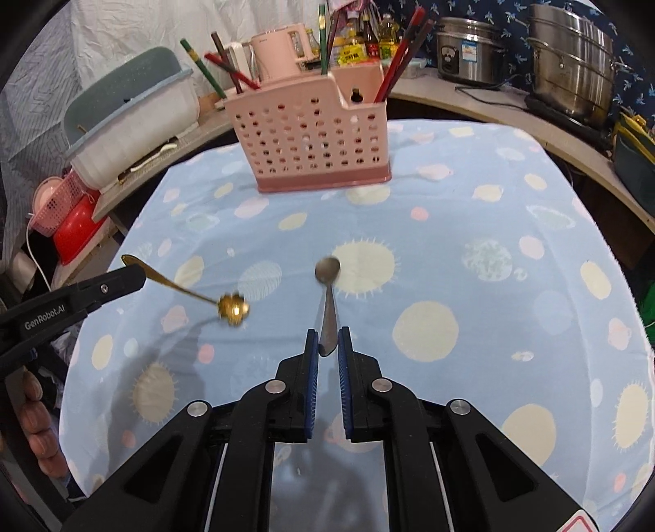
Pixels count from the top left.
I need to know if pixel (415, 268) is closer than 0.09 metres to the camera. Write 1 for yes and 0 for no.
0

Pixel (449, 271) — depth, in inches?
8.1 inches

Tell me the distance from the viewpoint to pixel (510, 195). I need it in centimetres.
23.6 centimetres

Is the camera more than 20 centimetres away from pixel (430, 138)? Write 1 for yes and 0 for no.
1

